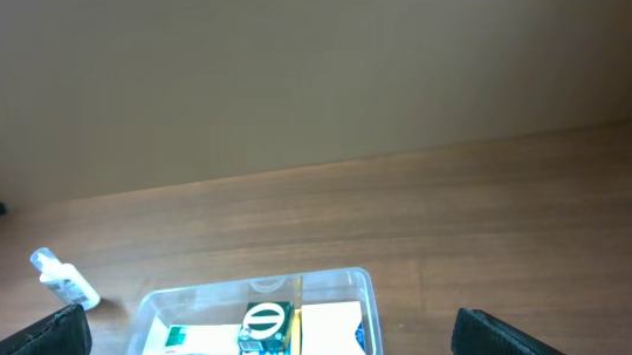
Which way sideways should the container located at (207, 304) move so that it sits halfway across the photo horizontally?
right
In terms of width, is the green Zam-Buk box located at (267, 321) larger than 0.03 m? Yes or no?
yes
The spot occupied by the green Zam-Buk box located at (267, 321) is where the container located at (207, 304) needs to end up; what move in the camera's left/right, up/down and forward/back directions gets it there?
0.086 m to the right, 0.009 m down and 0.044 m back
